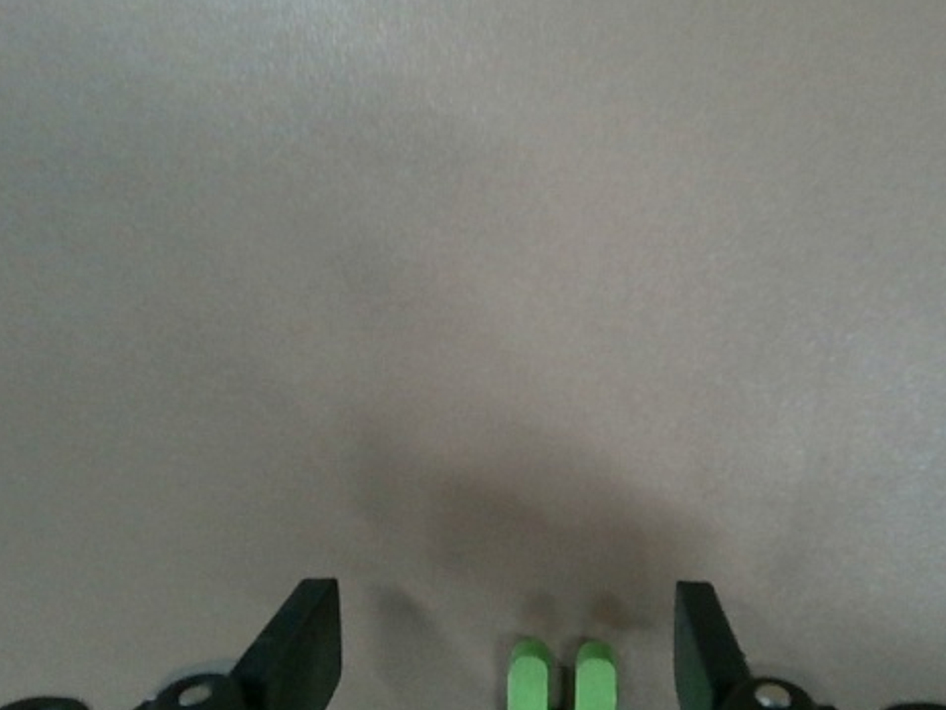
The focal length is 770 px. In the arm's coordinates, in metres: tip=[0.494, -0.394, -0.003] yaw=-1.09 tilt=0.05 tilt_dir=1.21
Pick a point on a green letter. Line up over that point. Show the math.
Green letter: pixel (595, 707)
Going straight down, the gripper lands at: (505, 638)
Error right in the picture ~ 0.020 m
Error up in the picture ~ -0.010 m
Picture right, in the arm's axes = (cos(yaw), sin(yaw)) = (cos(-1.09), sin(-1.09)) = (0.462, -0.887)
Picture up, in the arm's axes = (-sin(yaw), cos(yaw)) = (0.887, 0.462)
Move = error right * picture right + error up * picture up = 0.020 * (0.462, -0.887) + (-0.010) * (0.887, 0.462) = (0.000, -0.022) m
Target = tip + move = (0.494, -0.394) + (0.000, -0.022) = (0.494, -0.416) m
Distance to move = sqrt(0.000**2 + (-0.022)**2) = 0.022 m
Lined up to begin with (within 0.02 m)? 0.022 >= 0.02, so no
